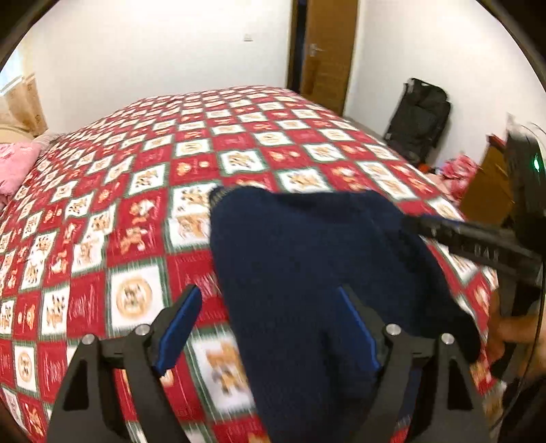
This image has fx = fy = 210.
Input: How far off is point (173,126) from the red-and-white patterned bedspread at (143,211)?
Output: I get 411 millimeters.
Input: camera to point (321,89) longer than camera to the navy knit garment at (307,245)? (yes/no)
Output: yes
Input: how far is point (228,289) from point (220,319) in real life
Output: About 51 millimeters, straight-line.
